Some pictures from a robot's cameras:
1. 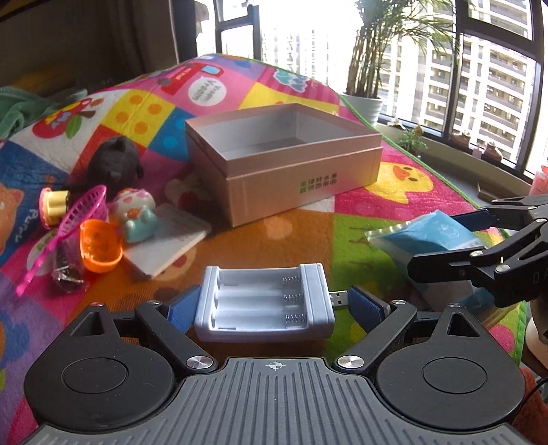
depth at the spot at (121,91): 36.2cm
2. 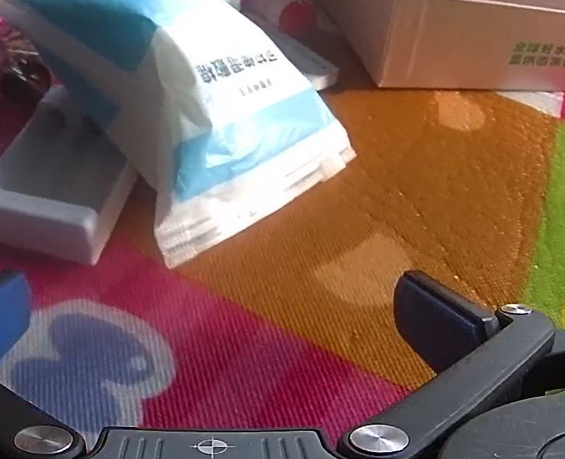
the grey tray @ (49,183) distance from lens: 18.1cm
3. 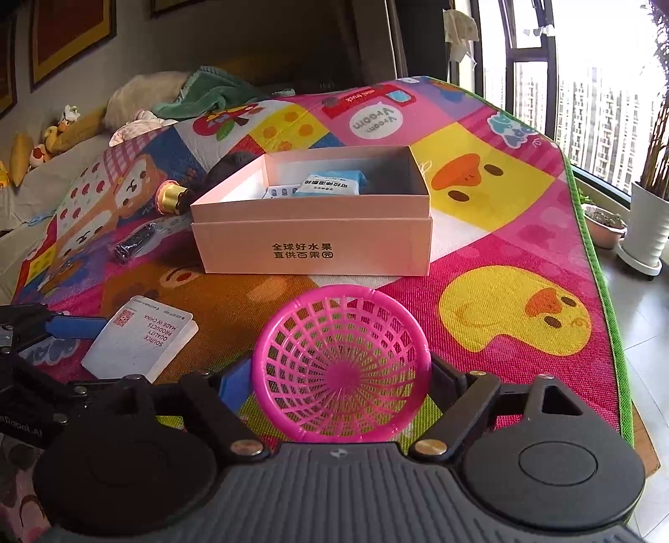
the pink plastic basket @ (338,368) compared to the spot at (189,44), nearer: the pink plastic basket @ (338,368)
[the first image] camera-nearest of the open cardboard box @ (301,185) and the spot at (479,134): the open cardboard box @ (301,185)
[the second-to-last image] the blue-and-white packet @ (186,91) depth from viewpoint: 16.7cm
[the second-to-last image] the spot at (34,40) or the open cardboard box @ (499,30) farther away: the open cardboard box @ (499,30)
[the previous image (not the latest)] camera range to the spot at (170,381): 15.3cm
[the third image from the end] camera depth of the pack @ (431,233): 15.6cm
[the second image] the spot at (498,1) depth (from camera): 25.3cm
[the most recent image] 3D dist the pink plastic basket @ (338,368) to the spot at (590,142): 266.5cm
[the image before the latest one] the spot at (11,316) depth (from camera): 11.9cm
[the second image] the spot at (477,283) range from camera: 19.3cm
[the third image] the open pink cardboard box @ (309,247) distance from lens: 24.4cm
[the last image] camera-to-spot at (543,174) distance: 36.8cm
